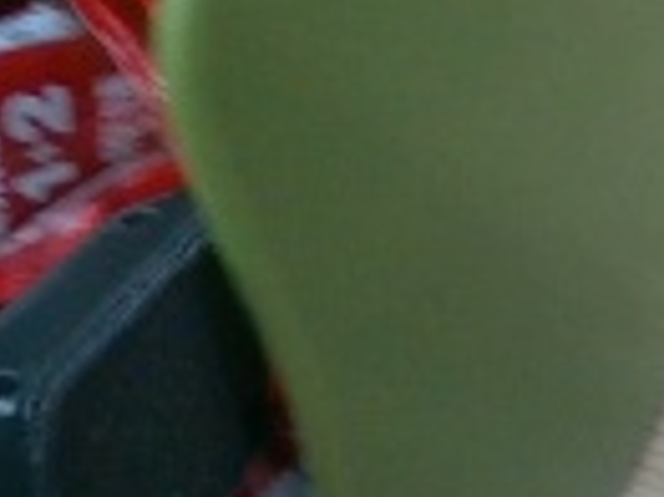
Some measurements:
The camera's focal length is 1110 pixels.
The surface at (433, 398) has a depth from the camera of 11 centimetres.
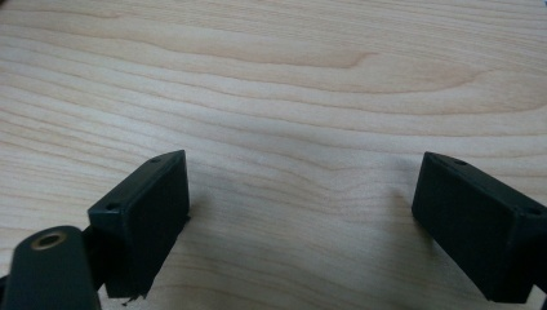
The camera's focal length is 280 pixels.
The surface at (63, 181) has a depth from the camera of 11 centimetres.
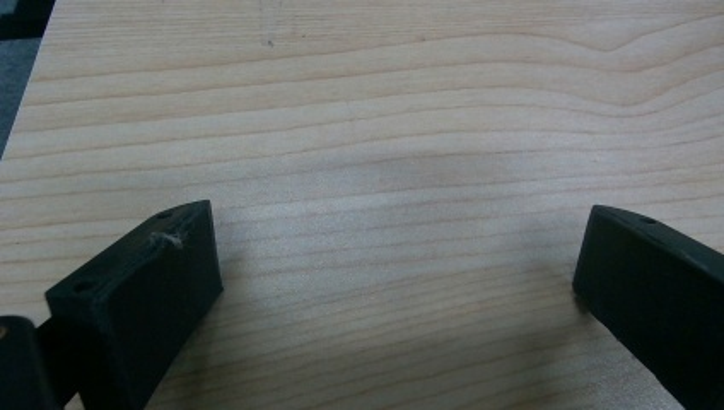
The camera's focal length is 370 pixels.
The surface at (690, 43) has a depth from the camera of 13 centimetres.
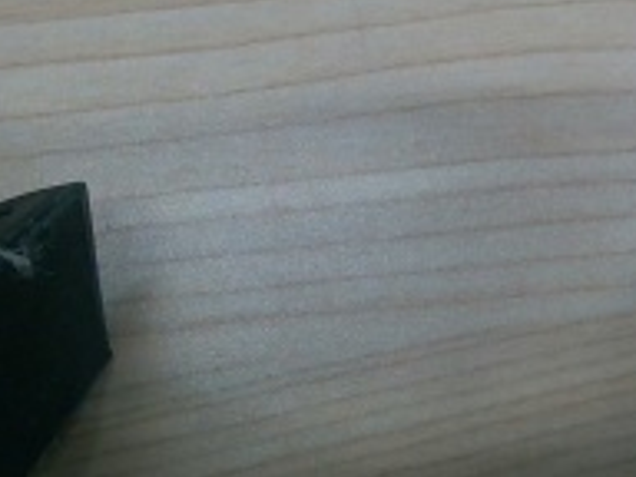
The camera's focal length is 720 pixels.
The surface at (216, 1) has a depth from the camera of 12 centimetres.
